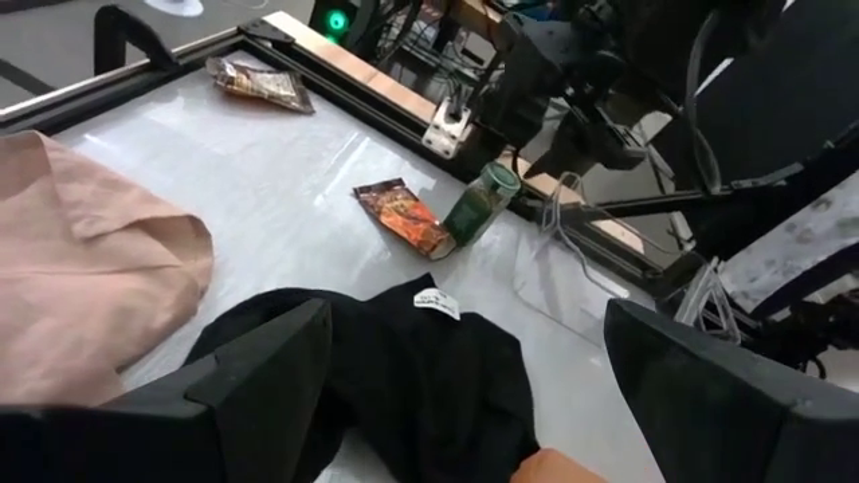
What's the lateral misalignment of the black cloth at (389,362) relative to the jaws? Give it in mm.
left by 43 mm

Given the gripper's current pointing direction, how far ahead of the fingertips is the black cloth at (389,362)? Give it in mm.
~184 mm

